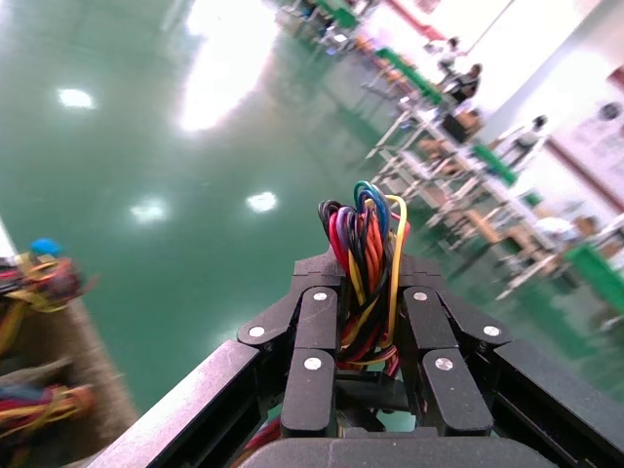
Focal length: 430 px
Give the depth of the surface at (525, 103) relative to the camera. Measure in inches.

approx. 240.2 in

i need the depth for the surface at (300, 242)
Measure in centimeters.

approx. 271.5 cm

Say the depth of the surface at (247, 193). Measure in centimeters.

approx. 273.0 cm

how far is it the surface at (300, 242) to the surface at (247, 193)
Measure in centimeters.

approx. 46.0 cm

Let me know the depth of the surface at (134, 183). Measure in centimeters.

approx. 218.9 cm

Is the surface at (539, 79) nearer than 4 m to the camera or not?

no

